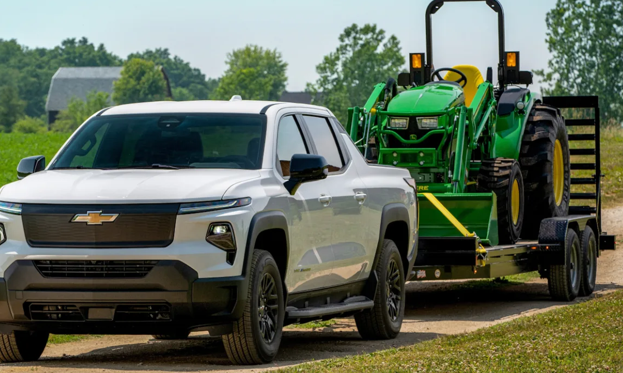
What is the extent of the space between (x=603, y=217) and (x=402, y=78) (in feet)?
39.3

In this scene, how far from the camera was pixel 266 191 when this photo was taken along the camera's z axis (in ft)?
26.8

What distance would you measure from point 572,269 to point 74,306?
8.50m

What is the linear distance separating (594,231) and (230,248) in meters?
9.48

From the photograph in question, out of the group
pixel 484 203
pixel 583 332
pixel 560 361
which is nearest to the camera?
pixel 560 361

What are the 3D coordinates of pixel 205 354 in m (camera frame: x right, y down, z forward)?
(-0.88, 1.40, 9.18)

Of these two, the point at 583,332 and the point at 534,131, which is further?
the point at 534,131

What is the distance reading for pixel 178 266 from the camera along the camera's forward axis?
24.7ft

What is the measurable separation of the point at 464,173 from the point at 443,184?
30 centimetres

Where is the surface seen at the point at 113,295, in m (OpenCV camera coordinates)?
(-1.35, 0.75, 7.57)

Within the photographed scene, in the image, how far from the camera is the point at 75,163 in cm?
878

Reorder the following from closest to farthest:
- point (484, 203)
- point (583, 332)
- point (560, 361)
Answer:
point (560, 361) → point (583, 332) → point (484, 203)

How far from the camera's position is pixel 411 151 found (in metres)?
13.6

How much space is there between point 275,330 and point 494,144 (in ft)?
22.6

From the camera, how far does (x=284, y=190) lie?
846 centimetres

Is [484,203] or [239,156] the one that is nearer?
[239,156]

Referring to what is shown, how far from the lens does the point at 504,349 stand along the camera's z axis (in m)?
8.10

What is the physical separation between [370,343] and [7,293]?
3.71m

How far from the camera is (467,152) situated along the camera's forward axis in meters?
13.5

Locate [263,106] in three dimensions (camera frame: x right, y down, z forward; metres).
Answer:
(-0.40, -0.66, 9.11)

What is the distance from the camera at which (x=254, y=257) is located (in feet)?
26.1

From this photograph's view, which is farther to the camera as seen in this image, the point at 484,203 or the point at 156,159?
the point at 484,203

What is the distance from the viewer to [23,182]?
8198 millimetres
